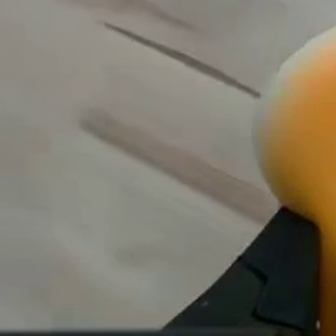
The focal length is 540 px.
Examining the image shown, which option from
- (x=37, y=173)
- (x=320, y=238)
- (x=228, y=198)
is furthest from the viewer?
(x=37, y=173)

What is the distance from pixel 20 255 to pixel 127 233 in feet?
0.150

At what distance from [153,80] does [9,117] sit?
0.215 feet

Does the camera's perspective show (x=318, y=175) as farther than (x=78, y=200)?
No

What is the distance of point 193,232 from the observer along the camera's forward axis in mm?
222

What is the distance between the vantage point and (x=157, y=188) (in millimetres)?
229

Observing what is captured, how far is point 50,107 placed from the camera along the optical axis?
0.248 m

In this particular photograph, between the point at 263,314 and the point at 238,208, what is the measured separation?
0.158m

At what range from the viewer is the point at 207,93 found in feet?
0.748

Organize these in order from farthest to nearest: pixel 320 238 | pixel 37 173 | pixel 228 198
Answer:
pixel 37 173, pixel 228 198, pixel 320 238

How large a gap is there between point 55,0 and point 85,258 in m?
0.115

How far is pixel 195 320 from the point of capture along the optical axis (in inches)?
2.47

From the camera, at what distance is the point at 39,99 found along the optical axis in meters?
0.250

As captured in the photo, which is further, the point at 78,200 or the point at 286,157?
the point at 78,200

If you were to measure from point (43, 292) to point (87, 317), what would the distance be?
0.021 m

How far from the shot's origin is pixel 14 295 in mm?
241

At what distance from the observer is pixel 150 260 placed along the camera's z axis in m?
0.226

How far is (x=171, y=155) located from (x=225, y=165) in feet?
0.075

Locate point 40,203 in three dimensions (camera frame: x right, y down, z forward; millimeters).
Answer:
(-51, 14, 243)

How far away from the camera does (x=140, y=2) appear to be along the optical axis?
242 millimetres

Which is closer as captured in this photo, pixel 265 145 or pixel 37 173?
pixel 265 145

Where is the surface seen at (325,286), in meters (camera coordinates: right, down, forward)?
(0.026, 0.020, 0.088)

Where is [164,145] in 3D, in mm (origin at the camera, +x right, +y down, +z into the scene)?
(-1, -9, 230)
